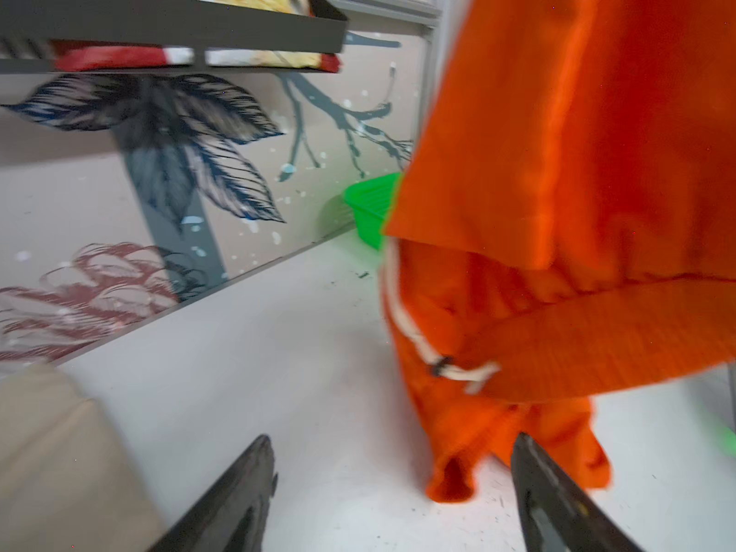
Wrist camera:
- Estimate the distance between the camera and the spot at (82, 36). No need to be exact.
- 252 mm.
- Depth-wise, the spot at (614, 471) or the spot at (80, 25): which comes first?
- The spot at (80, 25).
- Is it the spot at (539, 531) or the spot at (513, 493) that's farther from the camera?
- The spot at (513, 493).
- How far does the camera sit from the spot at (246, 150)? No need to be exact.
- 549 mm.
- From where this photo was taken, how far away is the spot at (113, 231)? No need to be exact.
- 460 mm.
- Please estimate how far the spot at (80, 25) lies from the spot at (113, 231). No need to be exact.
- 279 mm.
